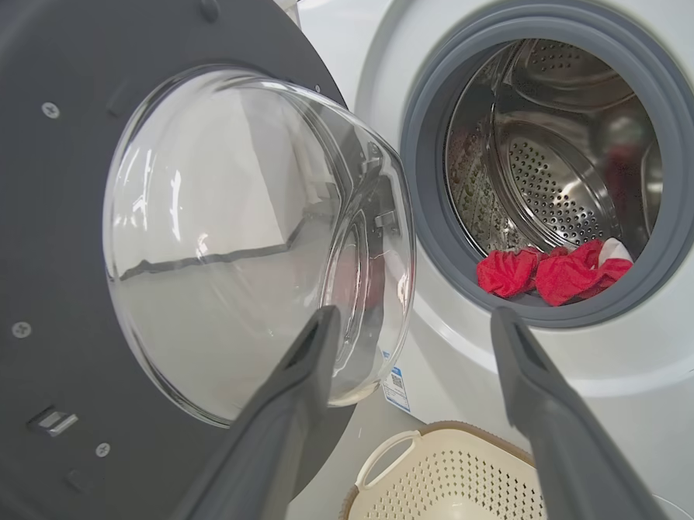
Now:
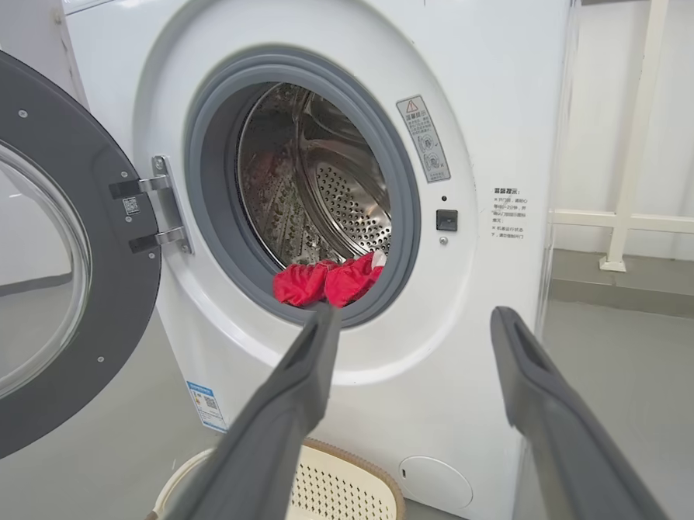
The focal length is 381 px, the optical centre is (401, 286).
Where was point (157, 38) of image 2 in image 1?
[389, 10]
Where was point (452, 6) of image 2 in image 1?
out of view
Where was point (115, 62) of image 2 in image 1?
[344, 44]
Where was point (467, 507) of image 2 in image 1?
out of view
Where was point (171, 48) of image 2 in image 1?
[400, 20]
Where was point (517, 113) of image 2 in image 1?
out of view
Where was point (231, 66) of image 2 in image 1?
[468, 29]
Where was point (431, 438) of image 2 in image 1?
[666, 474]
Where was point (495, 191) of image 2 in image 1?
out of view
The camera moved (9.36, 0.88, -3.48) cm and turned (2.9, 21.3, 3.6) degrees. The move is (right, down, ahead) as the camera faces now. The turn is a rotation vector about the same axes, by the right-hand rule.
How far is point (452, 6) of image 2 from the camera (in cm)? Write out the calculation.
In image 1: out of view, so can't triangulate
Depth ≈ 28.8 cm
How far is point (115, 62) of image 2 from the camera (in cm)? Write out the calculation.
In image 1: (344, 44)
Lens distortion: too large to triangulate
Depth ≈ 44.2 cm
